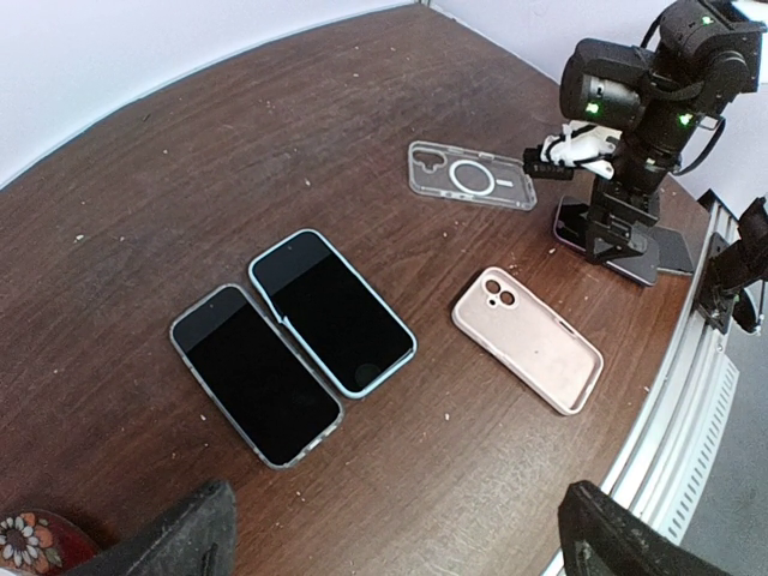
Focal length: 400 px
If a marble started at the case located at (523,333) and rolled straight toward the left edge of the photo, would it cross the photo's centre line?
(A) yes (B) no
A
Would turning the camera left reduce the error in centring the case located at (523,333)?
(A) no (B) yes
A
